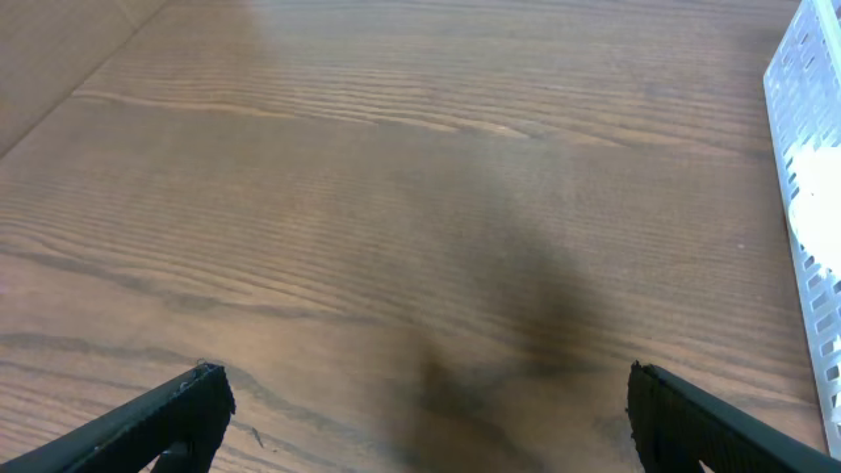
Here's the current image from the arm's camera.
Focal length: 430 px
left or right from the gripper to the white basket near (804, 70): right
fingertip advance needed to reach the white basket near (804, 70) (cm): 23.3
